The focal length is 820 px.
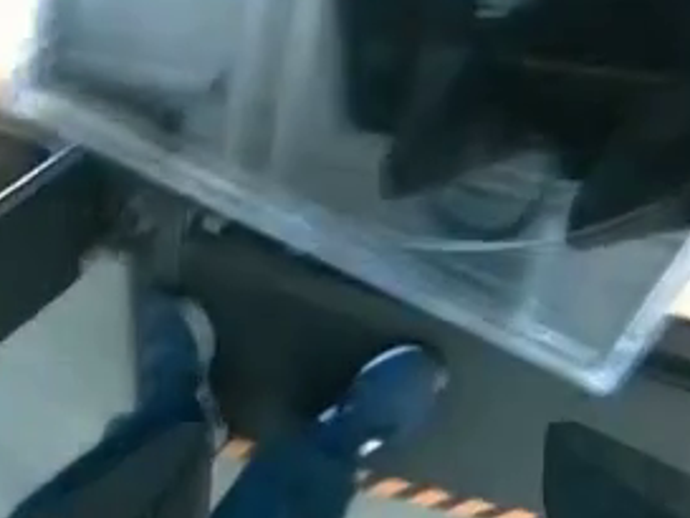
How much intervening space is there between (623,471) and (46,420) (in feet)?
0.551

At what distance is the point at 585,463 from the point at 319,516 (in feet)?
0.329

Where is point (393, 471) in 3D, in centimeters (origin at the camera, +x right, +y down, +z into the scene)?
(1.1, 4.9, 18.4)

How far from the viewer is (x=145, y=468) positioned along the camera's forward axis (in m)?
0.087

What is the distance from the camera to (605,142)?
139 millimetres

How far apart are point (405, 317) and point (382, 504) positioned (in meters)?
0.051

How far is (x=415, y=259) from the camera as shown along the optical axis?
158 millimetres

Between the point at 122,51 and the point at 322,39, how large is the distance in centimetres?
4.2

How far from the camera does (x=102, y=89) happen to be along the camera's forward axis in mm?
167

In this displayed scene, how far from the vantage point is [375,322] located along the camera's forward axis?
16.9 cm

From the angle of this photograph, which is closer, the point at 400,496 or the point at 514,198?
the point at 514,198

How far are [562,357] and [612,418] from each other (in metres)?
0.020

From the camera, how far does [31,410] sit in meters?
0.216

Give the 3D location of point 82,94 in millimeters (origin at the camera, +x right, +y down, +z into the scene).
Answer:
(-54, -33, 170)

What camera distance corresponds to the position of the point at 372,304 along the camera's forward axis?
168 millimetres

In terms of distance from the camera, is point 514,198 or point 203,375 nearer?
point 514,198

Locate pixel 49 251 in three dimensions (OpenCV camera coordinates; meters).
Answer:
(-0.054, -0.001, 0.150)

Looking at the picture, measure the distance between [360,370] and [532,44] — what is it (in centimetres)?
7.5

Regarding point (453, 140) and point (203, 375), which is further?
point (203, 375)

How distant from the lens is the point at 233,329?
0.590 feet

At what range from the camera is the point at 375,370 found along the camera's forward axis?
17.3cm
